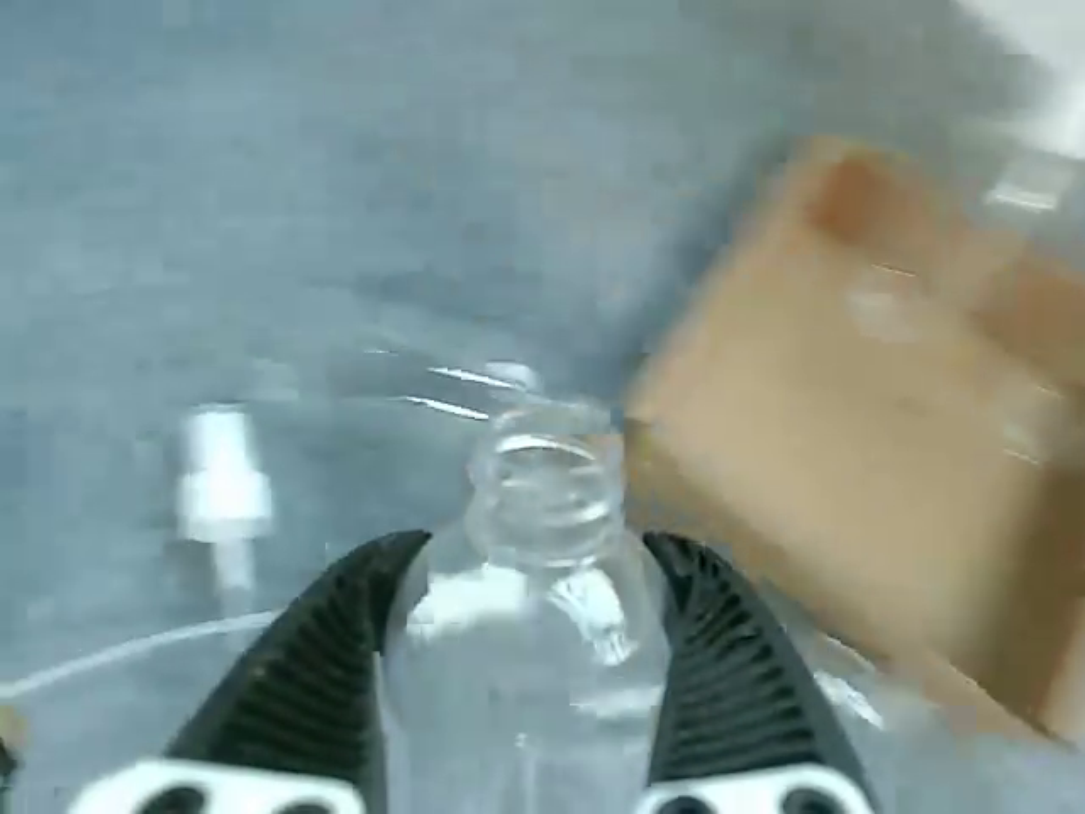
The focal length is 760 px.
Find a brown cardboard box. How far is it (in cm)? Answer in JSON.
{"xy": [872, 436], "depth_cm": 28.6}
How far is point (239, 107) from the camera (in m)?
0.309
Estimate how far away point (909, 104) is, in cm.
35.5
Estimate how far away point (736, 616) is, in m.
0.102
